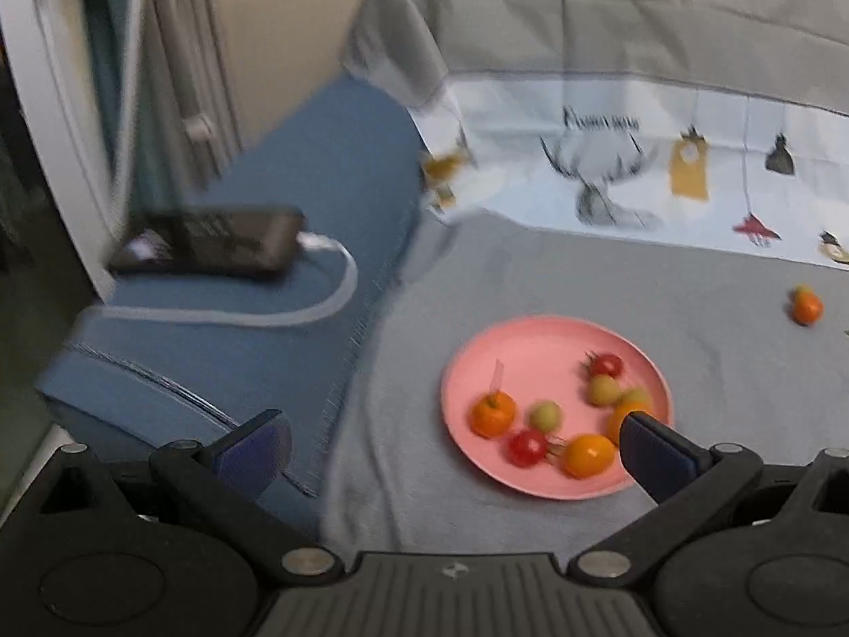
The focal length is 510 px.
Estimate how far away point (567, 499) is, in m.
0.35
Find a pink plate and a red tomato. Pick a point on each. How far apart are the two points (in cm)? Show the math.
Pink plate: pixel (541, 352), depth: about 48.1 cm
Red tomato: pixel (526, 447), depth: about 38.3 cm
Difference across the image: about 7.0 cm
Depth difference = 48.1 - 38.3 = 9.8 cm
Total distance = sqrt(difference across the image^2 + depth difference^2) = sqrt(7.0^2 + 9.8^2) = 12.0 cm
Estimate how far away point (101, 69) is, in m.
0.67
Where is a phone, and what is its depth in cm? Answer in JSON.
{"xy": [248, 242], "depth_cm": 35.1}
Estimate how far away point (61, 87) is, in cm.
71.7
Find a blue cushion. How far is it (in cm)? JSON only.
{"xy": [342, 162], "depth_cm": 51.3}
